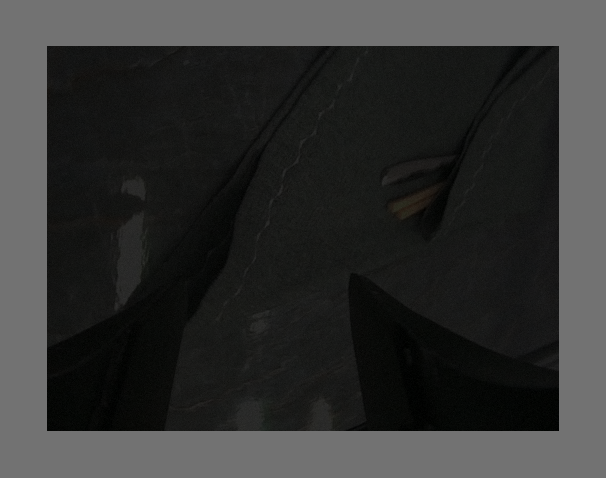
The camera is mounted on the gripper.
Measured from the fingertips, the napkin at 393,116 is 8.6 inches away.
